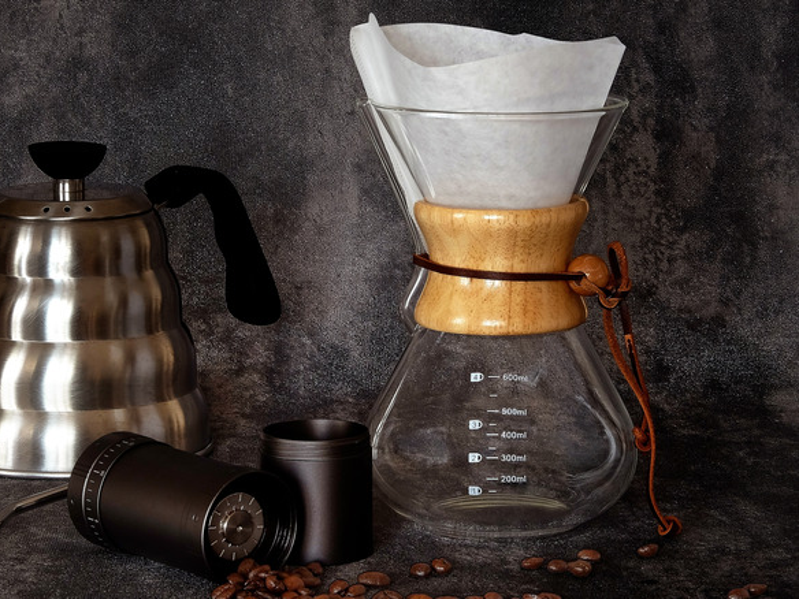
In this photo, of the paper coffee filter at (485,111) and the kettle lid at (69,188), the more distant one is the kettle lid.
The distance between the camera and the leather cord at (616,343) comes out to 1021 mm.
